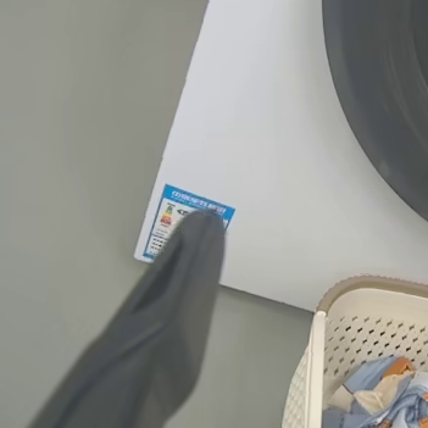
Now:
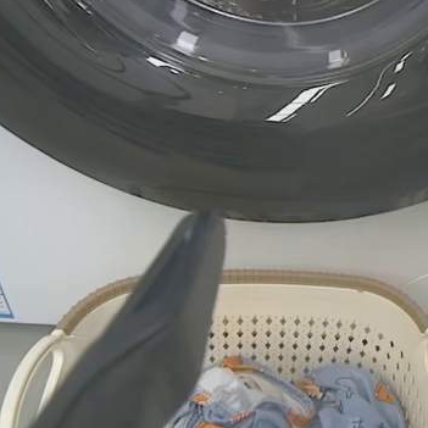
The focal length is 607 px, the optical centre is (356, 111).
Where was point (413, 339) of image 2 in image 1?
out of view
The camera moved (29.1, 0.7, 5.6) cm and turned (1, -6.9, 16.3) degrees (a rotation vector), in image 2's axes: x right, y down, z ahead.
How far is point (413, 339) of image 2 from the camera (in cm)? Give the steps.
In image 1: out of view, so can't triangulate
Depth by eye ~ 48.7 cm
